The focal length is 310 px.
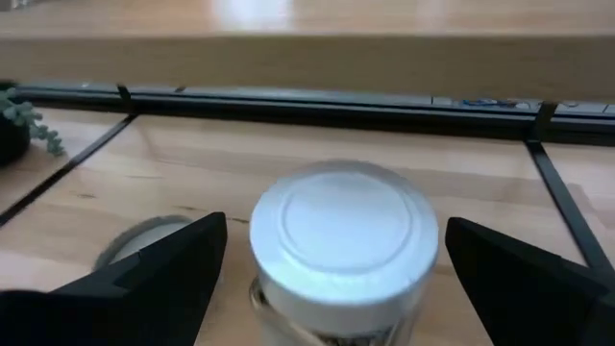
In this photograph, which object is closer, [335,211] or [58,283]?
[335,211]

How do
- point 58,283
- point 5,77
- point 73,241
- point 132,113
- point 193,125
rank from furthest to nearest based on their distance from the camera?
point 132,113 > point 193,125 > point 73,241 > point 58,283 > point 5,77

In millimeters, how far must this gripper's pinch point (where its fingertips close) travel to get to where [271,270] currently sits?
47

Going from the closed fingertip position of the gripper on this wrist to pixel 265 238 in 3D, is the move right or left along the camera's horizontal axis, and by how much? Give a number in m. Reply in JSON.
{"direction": "left", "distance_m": 0.021}

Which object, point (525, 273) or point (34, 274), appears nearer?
point (525, 273)

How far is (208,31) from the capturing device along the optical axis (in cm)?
6.5

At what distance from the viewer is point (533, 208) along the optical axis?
208 mm

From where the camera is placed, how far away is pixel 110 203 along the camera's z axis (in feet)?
0.798

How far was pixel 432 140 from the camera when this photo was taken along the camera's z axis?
274 mm

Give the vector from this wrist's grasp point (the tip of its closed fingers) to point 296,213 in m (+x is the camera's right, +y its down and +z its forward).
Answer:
(-0.014, -0.009, -0.032)

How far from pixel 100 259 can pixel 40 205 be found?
0.461 feet

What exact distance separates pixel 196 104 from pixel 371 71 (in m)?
0.314

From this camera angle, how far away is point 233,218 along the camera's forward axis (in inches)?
8.72

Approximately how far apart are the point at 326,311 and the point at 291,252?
0.014 m

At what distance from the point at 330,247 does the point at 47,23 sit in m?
0.093

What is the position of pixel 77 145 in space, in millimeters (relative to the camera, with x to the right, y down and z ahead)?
(-234, -29, 311)

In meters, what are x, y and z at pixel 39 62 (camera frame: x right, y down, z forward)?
(-0.066, -0.027, 0.076)

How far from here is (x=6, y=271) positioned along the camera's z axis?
7.88 inches

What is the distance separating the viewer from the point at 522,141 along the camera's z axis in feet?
0.867

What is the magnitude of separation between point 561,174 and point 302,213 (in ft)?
0.801

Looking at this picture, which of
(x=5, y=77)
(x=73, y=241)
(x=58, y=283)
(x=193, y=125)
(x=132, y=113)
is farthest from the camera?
(x=132, y=113)

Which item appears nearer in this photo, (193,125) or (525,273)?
(525,273)

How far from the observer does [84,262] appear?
0.201 m

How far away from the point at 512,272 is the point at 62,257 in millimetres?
252

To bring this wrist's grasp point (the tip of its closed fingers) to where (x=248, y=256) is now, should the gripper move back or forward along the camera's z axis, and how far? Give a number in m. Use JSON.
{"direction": "forward", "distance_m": 0.087}

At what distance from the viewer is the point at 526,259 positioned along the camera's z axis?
73 mm

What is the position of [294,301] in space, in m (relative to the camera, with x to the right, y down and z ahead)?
(-0.003, 0.026, 0.063)
